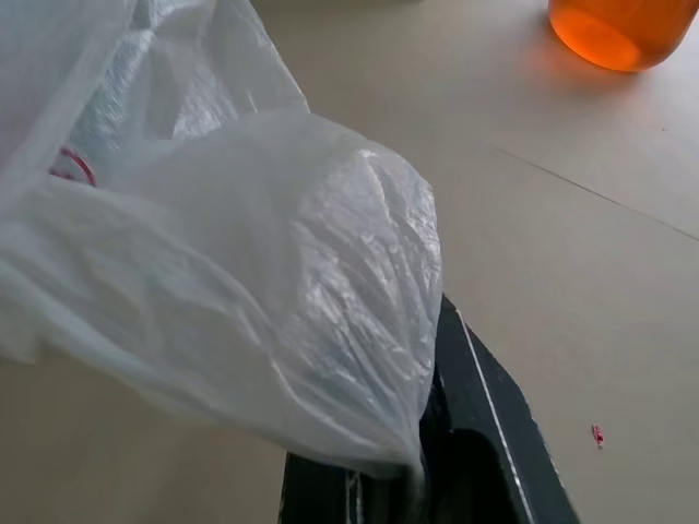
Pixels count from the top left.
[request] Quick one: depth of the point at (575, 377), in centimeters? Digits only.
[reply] 18.5
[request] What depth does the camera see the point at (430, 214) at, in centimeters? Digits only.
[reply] 7.8
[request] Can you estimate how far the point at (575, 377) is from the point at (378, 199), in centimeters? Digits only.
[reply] 15.8
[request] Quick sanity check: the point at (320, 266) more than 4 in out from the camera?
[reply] no
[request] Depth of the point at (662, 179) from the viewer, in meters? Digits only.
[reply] 0.276
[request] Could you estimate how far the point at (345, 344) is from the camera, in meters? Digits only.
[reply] 0.059
